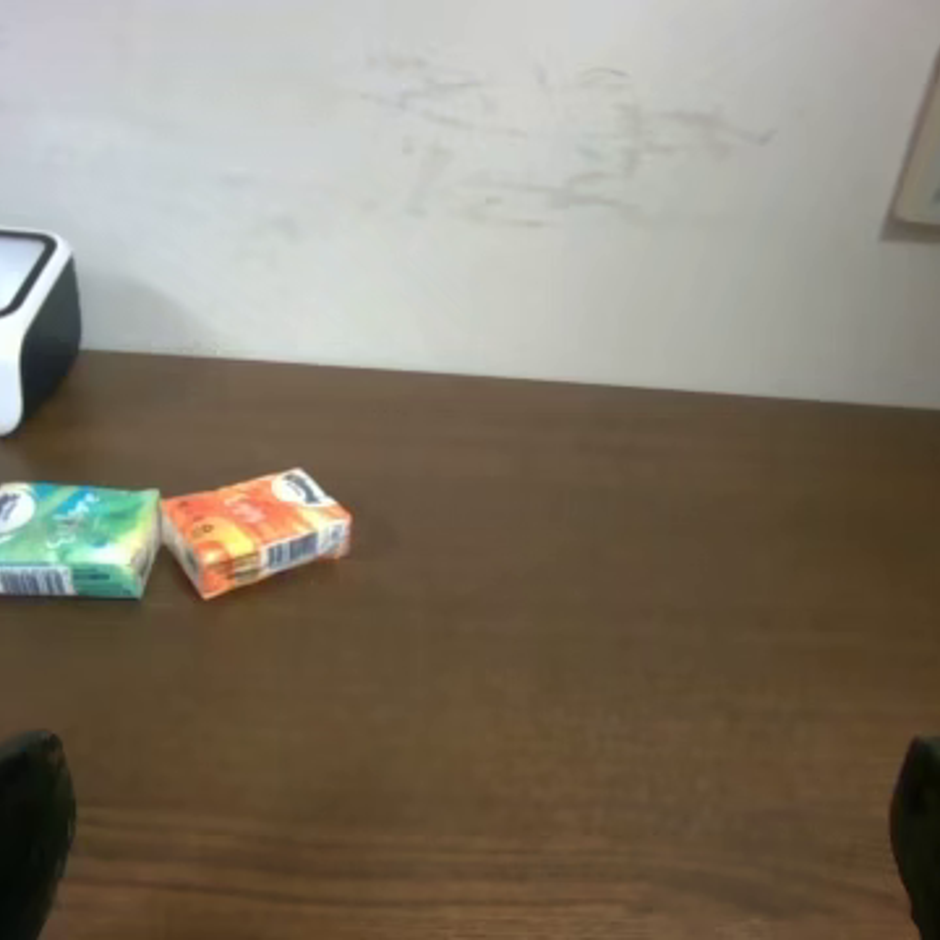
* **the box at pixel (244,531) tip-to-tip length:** 8 cm.
